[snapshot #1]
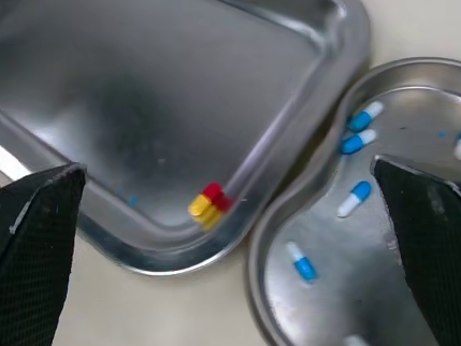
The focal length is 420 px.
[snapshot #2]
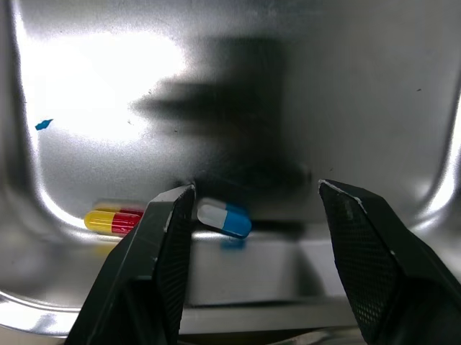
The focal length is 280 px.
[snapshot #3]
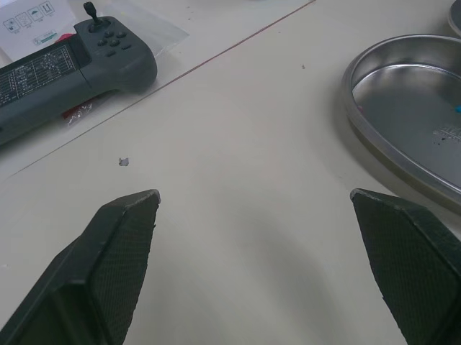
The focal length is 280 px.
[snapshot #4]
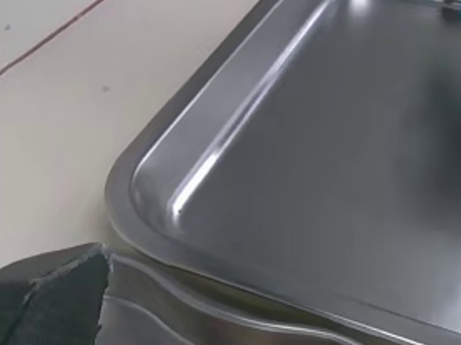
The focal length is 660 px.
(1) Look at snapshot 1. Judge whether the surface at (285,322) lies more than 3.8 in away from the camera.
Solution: Yes
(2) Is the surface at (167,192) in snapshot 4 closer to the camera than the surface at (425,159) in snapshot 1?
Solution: No
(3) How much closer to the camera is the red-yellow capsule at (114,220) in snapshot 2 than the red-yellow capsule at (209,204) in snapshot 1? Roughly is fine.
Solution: 5 in
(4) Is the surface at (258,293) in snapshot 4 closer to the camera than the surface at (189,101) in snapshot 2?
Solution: No
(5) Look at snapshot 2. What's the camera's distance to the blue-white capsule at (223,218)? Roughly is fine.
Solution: About 4 in
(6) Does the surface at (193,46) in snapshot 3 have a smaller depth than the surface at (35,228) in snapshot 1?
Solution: No
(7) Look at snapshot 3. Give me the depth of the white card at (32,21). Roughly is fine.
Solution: About 11 in
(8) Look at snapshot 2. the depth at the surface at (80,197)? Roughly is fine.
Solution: About 4 in
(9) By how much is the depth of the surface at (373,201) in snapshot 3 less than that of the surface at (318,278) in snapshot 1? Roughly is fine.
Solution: 5 in
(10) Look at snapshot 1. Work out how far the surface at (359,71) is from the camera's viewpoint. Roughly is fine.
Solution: About 9 in
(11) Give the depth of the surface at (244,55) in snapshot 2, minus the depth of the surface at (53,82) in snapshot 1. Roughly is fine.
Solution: -7 in
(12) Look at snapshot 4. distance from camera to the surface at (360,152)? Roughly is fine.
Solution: About 13 in
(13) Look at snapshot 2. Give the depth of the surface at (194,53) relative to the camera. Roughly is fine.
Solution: About 4 in
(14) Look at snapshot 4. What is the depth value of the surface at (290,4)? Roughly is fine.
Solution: About 16 in
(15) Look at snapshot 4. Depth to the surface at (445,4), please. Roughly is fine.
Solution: About 17 in
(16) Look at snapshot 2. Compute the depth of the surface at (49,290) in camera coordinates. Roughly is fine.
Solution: About 4 in
